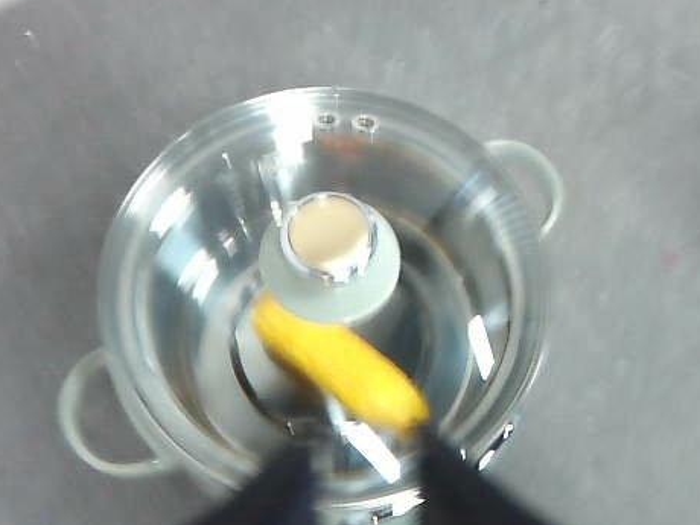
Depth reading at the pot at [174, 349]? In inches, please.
15.5 inches
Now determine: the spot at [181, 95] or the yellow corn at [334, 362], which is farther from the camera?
the spot at [181, 95]
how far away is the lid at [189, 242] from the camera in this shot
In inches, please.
16.1 inches
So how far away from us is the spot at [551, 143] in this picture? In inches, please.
22.8 inches
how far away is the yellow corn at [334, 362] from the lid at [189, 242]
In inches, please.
4.4 inches
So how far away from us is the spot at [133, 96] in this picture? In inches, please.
23.5 inches
